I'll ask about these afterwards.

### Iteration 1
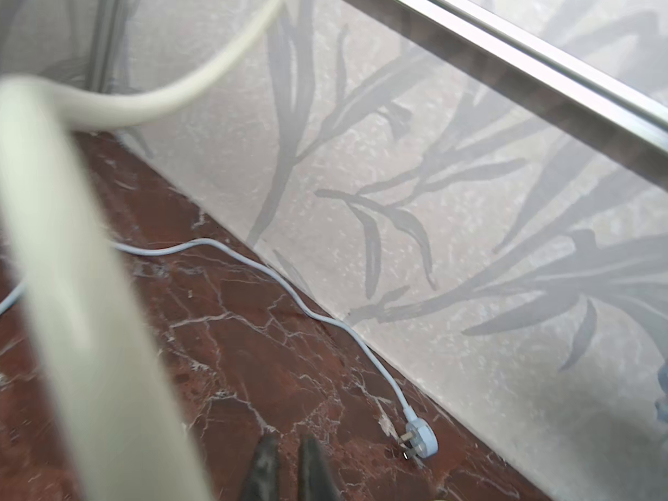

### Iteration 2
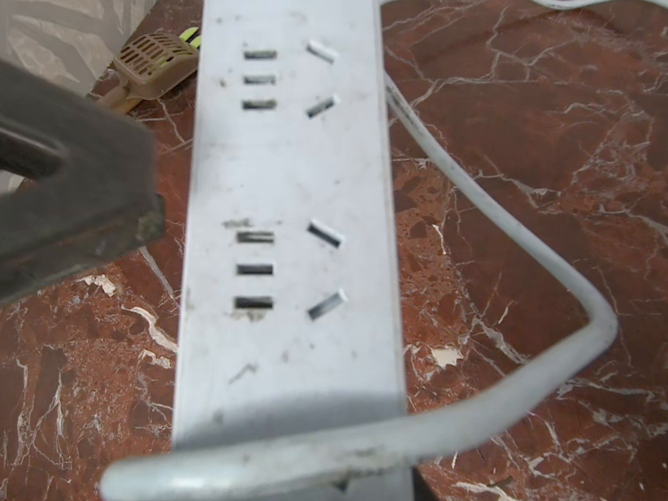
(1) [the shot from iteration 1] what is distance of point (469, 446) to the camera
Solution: 20.1 inches.
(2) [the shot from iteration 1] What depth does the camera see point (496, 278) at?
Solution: 20.3 inches.
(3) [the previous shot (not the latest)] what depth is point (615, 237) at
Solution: 18.2 inches.
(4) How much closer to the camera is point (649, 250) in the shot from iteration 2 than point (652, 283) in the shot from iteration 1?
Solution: 6.4 inches.
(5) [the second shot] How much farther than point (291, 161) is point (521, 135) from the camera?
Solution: 10.6 inches.
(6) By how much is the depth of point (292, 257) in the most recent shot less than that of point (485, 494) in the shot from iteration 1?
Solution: 15.4 inches.
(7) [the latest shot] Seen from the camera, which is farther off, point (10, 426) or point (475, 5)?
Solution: Point (475, 5).
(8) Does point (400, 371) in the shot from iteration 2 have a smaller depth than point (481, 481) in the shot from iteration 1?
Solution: Yes.
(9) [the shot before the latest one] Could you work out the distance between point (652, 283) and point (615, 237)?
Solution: 2.4 inches.
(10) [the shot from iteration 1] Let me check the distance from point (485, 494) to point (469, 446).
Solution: 2.1 inches.
